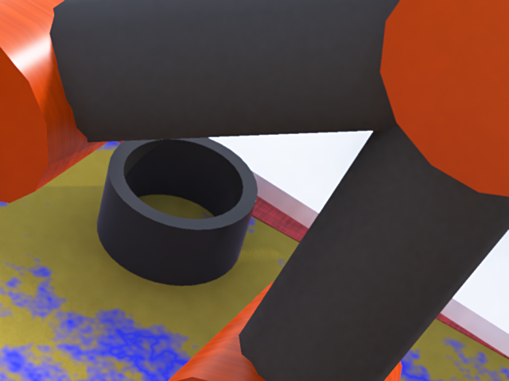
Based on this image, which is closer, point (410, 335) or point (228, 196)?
point (410, 335)

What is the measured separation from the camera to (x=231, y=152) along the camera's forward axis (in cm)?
84.1

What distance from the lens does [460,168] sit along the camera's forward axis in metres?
0.44

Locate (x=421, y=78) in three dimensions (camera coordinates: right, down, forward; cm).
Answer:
(5.5, -3.7, 43.0)

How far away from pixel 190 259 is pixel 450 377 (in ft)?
0.58

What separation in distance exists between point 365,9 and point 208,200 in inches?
16.56

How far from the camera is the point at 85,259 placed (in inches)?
31.67

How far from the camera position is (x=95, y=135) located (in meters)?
0.55

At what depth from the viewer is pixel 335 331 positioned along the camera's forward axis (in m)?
0.52

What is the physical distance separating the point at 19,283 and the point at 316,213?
0.676ft

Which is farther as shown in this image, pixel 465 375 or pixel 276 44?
pixel 465 375

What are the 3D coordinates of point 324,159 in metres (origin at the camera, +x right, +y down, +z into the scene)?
(0.049, -0.021, 0.909)

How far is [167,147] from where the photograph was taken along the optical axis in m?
0.84

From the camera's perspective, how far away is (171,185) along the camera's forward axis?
86.3 cm

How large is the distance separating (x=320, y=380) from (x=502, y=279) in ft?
1.11

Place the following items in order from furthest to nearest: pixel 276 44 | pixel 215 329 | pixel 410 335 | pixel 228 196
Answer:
1. pixel 228 196
2. pixel 215 329
3. pixel 410 335
4. pixel 276 44

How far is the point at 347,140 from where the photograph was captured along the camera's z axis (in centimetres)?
93.3

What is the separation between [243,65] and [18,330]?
0.32 meters

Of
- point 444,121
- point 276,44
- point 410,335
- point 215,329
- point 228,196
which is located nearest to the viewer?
point 444,121

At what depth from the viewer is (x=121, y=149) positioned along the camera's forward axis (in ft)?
2.68

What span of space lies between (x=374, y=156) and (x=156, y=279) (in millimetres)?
341

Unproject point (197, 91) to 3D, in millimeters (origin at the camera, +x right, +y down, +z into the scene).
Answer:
(-22, -38, 495)

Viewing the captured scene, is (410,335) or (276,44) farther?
(410,335)
